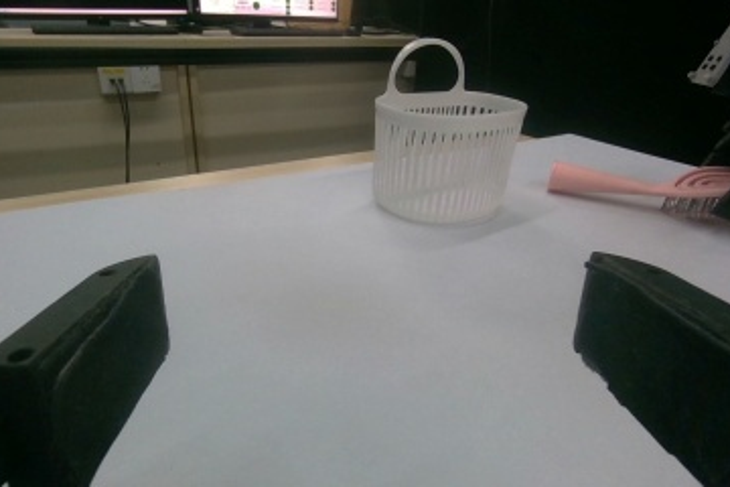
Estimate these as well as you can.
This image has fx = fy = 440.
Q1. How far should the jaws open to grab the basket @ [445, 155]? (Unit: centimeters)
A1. approximately 12.0 cm

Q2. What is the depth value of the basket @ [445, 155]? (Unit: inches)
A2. approximately 13.5 in

